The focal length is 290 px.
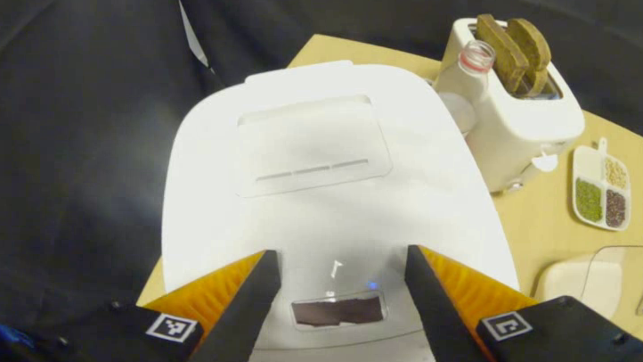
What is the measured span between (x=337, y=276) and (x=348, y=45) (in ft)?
1.752

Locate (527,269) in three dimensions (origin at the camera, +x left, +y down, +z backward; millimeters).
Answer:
(-297, 167, -325)

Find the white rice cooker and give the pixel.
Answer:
(325, 186)

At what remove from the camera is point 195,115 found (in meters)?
0.229

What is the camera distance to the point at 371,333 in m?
0.149

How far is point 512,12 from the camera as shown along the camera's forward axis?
348 millimetres

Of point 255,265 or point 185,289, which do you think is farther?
point 255,265

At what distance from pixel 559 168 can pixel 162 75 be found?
90.8cm

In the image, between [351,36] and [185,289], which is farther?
[351,36]

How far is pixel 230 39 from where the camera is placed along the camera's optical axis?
65.0cm

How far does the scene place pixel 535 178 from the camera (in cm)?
37.5

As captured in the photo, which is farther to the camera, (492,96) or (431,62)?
(431,62)

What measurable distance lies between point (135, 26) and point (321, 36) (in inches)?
17.42

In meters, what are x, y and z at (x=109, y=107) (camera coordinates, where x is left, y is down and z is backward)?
(0.500, -0.165, -0.508)

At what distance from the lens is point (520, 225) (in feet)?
1.159

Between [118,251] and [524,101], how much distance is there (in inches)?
39.39

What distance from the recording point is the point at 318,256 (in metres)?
0.173

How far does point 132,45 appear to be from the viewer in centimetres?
47.5
